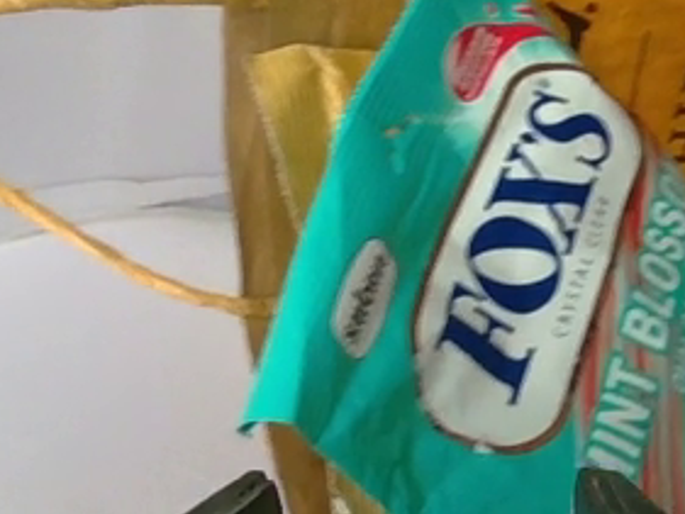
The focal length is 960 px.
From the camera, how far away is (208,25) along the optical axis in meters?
0.565

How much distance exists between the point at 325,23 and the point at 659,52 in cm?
9.8

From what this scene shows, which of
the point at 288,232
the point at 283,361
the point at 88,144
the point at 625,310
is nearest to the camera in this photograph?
the point at 283,361

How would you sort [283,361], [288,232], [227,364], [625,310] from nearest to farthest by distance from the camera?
[283,361]
[625,310]
[288,232]
[227,364]

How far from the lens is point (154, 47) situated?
55.1 cm

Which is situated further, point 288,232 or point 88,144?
point 88,144

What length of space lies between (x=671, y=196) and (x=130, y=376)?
31.1 centimetres

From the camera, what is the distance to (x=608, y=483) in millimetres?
129

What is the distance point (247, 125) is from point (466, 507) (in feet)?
0.355

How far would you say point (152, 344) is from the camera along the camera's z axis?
1.568ft

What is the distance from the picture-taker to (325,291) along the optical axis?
166 mm

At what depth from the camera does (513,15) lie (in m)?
0.220

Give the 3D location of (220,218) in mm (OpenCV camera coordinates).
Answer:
(-73, -22, 610)

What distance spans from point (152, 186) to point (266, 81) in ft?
1.247

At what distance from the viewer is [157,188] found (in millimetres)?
601

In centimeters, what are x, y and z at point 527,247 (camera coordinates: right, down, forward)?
(3.6, -0.2, 18.3)

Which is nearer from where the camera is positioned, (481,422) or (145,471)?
(481,422)

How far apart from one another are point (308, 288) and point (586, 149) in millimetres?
69

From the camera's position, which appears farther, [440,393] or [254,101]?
[254,101]

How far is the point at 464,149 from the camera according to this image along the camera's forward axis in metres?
0.190

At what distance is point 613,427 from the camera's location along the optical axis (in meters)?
0.173

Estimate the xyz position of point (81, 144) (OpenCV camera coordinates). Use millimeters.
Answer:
(-139, -59, 552)
